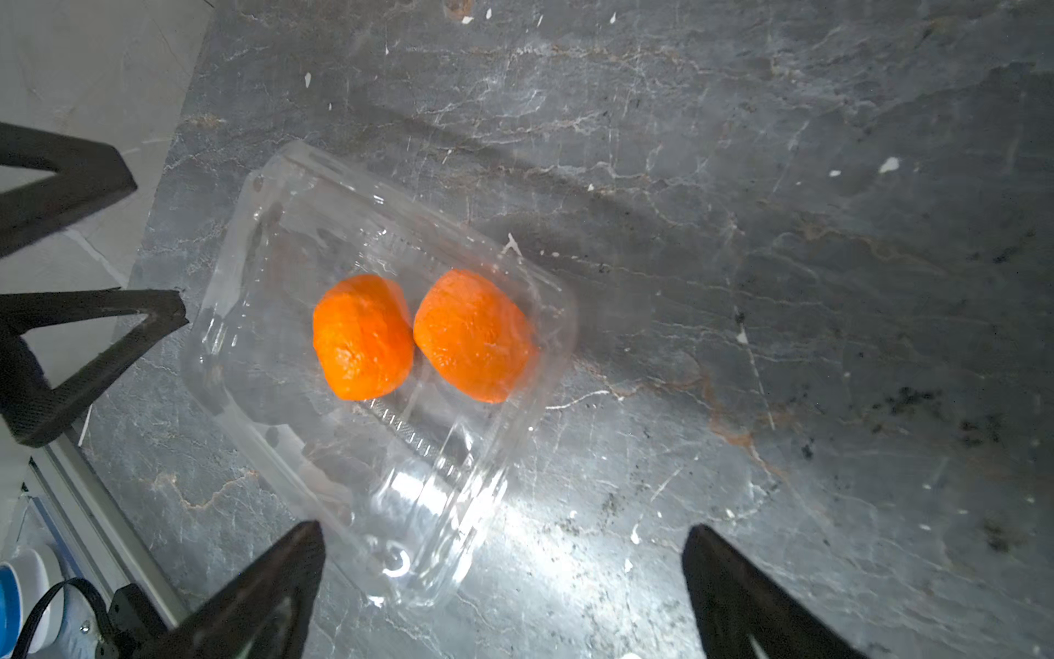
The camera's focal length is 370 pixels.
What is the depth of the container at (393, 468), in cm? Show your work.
Physical size: about 20.1 cm
Edges: (292, 510), (435, 212)
Apparent size = sqrt((435 - 292)^2 + (510 - 212)^2) = 331 px
Distance from the camera = focal length * physical size / apparent size = 370 * 20.1 / 331 = 22.5 cm
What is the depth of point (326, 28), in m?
0.255
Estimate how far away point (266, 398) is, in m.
0.256
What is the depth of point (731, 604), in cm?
7.8
